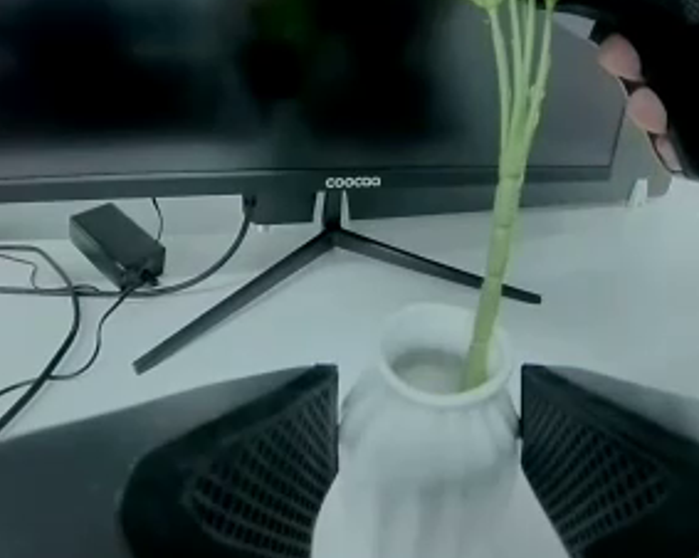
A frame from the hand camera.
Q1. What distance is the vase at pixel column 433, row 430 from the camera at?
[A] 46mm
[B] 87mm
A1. B

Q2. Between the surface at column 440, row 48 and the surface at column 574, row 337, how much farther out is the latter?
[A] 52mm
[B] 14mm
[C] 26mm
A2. A

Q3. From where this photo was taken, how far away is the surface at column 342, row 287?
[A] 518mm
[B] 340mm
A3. B

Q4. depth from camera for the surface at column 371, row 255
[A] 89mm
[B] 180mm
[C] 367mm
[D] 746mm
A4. C

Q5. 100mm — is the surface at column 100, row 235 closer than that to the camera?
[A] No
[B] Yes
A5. A

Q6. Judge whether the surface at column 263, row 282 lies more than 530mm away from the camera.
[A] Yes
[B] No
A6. B

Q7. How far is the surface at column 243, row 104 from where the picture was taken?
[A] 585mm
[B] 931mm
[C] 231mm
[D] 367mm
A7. C

